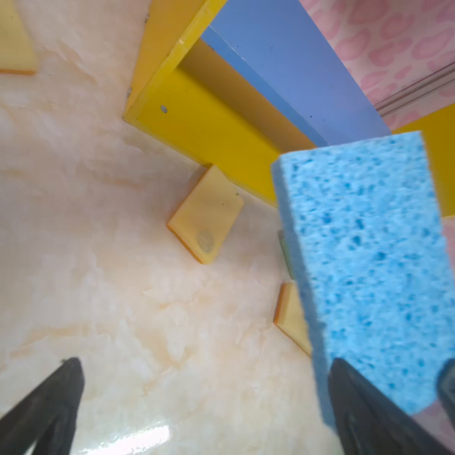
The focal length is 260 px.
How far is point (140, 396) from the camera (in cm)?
24.4
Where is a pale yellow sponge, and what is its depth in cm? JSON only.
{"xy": [201, 222], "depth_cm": 31.5}
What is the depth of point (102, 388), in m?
0.225
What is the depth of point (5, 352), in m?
0.190
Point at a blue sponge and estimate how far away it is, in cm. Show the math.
Location: (360, 212)
Edges: (300, 293), (449, 263)
Size in pixels = √((449 − 300)² + (293 − 263)²) = 152 px
Physical size ≈ 7.6 cm
Depth = focal length × physical size ÷ size in pixels = 260 × 7.6 ÷ 152 = 13.0 cm
